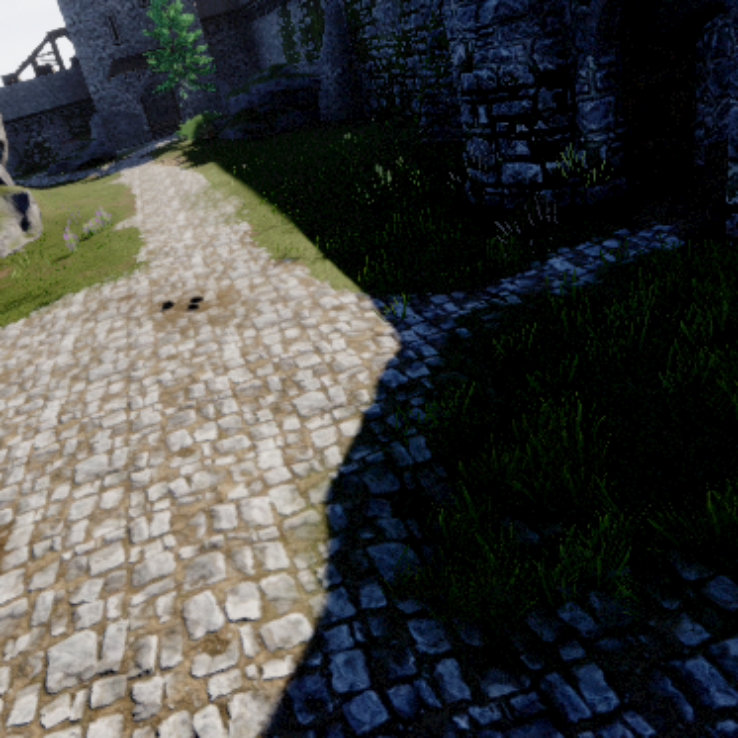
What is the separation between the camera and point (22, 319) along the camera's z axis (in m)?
12.8

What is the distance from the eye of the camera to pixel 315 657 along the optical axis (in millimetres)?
4806

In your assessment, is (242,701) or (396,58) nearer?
(242,701)

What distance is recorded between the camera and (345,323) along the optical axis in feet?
32.2

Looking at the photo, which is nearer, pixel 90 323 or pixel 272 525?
pixel 272 525

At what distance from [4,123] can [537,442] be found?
5523cm

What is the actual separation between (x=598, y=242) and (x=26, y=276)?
1414 cm

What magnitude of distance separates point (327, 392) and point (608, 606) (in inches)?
158

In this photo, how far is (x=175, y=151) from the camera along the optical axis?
1423 inches

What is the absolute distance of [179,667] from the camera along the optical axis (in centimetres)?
480

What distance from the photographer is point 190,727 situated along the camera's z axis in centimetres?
439

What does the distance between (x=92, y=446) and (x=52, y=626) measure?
2870 mm

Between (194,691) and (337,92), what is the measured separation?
31.3 m

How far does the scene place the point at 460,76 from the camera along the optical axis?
13.5 meters

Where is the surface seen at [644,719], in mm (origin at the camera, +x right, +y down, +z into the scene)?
(1678, 2183, 4455)

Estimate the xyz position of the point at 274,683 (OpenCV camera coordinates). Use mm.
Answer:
(-711, 2220, 4619)

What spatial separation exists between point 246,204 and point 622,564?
1577 cm

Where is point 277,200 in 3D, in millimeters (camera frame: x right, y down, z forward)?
(-2716, -4911, 17861)

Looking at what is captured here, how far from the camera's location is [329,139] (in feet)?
87.9

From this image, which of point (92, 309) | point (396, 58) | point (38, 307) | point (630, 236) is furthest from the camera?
point (396, 58)

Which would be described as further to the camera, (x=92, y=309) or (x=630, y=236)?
(x=92, y=309)

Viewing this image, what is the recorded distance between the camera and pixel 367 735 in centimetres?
430

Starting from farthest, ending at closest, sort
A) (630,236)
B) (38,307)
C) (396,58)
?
(396,58) > (38,307) > (630,236)
